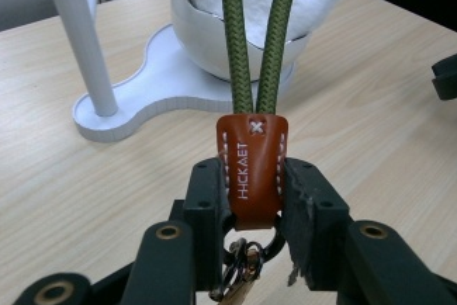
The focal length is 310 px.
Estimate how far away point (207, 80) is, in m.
0.308
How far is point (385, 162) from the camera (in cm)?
28.0
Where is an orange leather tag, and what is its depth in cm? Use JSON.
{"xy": [250, 132], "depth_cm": 8.7}
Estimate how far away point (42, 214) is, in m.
0.222
